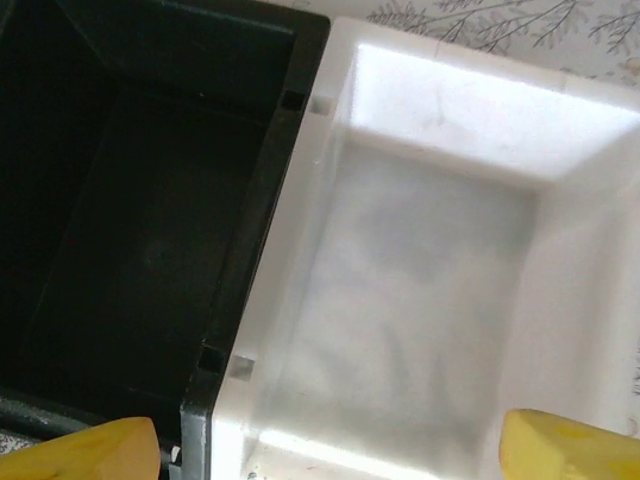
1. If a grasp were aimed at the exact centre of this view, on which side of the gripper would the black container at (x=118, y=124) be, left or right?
Left.
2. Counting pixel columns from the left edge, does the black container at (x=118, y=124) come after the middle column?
No.
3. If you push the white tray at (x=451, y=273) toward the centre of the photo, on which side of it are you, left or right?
Right.
